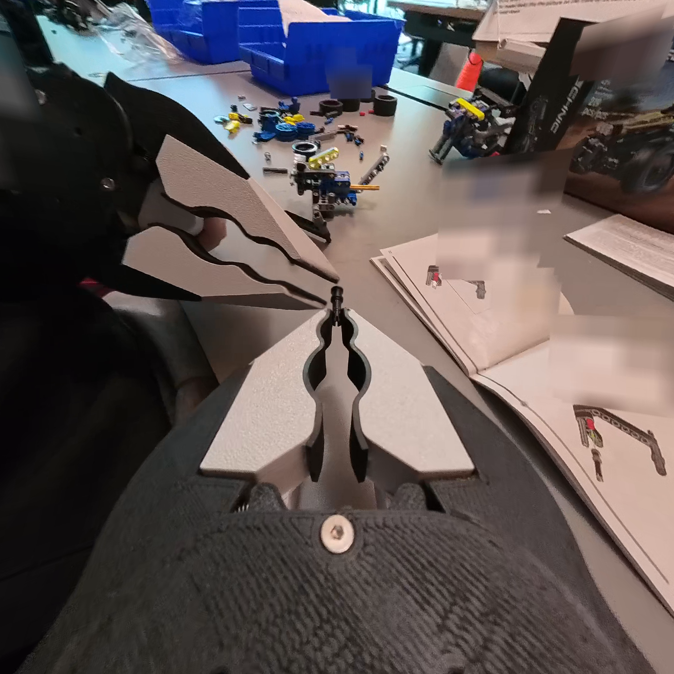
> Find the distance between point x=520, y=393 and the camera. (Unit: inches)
6.6 inches
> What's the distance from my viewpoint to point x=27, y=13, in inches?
74.9 inches
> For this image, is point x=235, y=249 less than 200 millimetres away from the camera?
no
